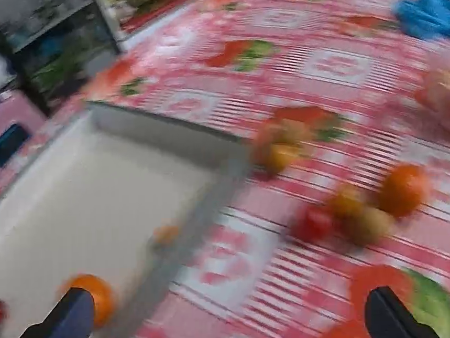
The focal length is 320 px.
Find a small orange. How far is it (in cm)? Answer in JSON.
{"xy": [404, 189], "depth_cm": 17.9}
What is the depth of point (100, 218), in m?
0.26
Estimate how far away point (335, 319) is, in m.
0.17
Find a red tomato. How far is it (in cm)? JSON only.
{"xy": [314, 224], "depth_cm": 19.6}
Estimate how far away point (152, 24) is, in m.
1.43
